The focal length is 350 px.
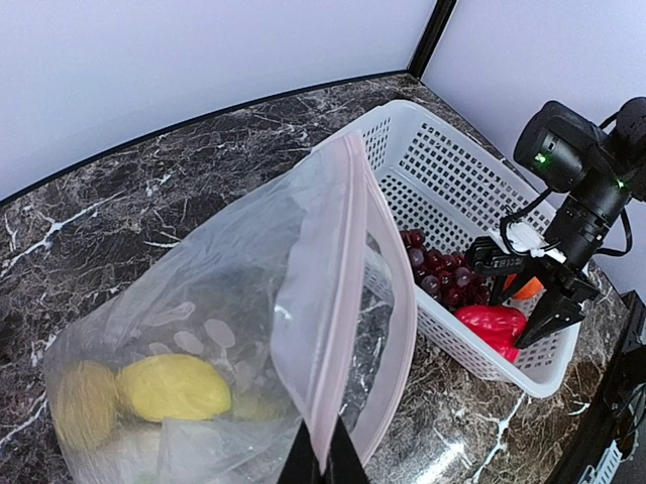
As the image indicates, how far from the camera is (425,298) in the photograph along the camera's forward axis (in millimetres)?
282

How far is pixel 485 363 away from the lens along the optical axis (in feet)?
0.944

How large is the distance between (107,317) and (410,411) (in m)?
0.330

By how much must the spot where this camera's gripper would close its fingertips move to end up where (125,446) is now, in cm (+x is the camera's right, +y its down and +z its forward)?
(-15.9, 11.4, 13.1)

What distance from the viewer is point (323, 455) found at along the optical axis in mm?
68

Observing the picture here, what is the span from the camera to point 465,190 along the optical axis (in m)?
0.454

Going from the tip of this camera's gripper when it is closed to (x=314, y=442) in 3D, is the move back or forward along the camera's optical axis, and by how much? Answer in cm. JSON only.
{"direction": "back", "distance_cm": 2.0}

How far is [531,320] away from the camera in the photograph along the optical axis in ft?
0.956

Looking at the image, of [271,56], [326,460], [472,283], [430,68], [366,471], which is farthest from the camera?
[430,68]

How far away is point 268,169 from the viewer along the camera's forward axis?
18.31 inches

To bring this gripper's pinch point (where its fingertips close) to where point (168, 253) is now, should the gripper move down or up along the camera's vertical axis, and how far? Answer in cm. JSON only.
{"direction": "up", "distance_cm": 4.2}

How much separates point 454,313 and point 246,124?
39.6cm

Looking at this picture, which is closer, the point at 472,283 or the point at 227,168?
the point at 472,283

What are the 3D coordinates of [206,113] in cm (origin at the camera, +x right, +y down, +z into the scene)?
(-17.9, -21.5, 52.8)

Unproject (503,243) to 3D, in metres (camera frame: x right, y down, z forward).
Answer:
(0.163, 0.000, 0.269)

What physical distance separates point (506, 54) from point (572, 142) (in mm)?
486

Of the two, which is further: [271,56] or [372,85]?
[372,85]

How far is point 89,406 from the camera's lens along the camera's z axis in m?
0.238

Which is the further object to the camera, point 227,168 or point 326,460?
point 227,168

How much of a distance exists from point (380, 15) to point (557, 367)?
64.9cm

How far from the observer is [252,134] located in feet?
1.629

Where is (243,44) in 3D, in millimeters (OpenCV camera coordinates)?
(-108, -304, 465)

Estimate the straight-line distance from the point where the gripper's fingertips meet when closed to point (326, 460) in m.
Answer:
0.026

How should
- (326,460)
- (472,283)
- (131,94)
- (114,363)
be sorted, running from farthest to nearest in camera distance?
1. (131,94)
2. (472,283)
3. (114,363)
4. (326,460)

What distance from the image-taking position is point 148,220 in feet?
1.272

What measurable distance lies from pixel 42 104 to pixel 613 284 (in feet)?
3.451

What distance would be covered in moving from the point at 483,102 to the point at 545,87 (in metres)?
0.157
